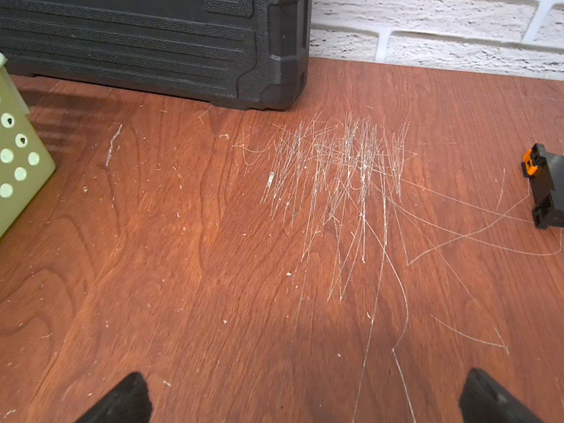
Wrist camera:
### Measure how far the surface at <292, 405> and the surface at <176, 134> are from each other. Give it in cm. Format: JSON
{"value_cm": 22.5}

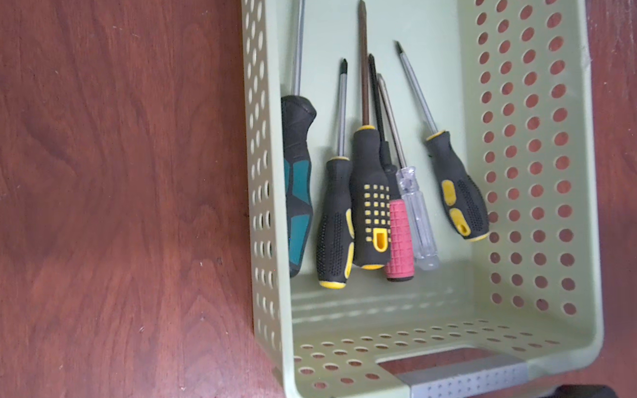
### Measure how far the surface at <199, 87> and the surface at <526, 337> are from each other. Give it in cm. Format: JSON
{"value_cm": 26.6}

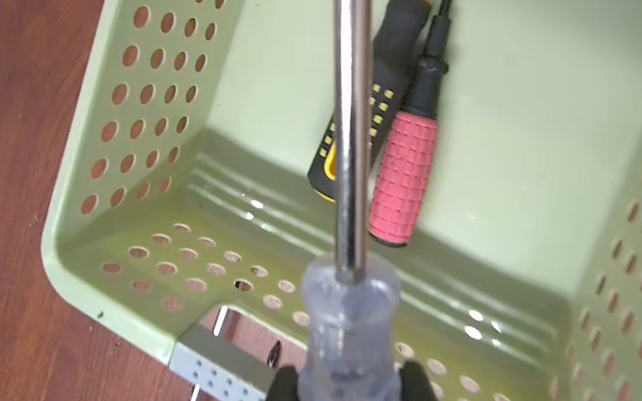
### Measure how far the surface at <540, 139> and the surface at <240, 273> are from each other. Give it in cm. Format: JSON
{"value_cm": 14.6}

